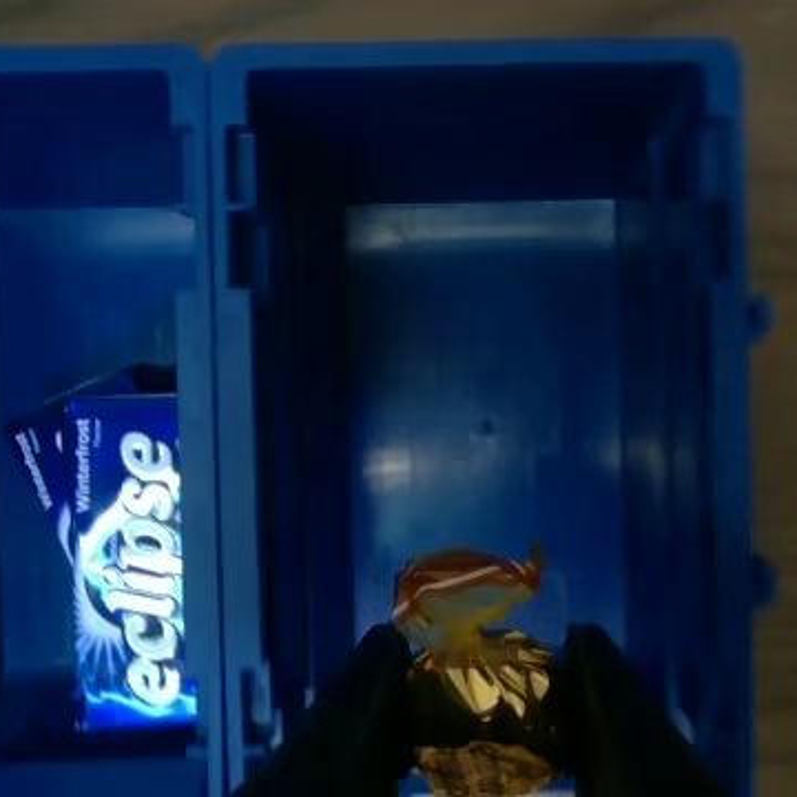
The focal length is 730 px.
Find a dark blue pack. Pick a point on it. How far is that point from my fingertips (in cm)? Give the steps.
Where the fingertips would meet: pixel (503, 628), depth ≈ 9.9 cm
Dark blue pack: pixel (122, 428), depth ≈ 16.4 cm
Ahead = object depth - fingertip depth = 16.4 - 9.9 = 6.5 cm
Right of the fingertips ≈ -8.6 cm
Down from the fingertips ≈ -2.5 cm
Total distance = √(ahead² + right² + down²) = √(6.5² + (-8.6)² + (-2.5)²) = 11.1 cm
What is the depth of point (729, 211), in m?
0.135
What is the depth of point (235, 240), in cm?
13.4
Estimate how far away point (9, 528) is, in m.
0.205
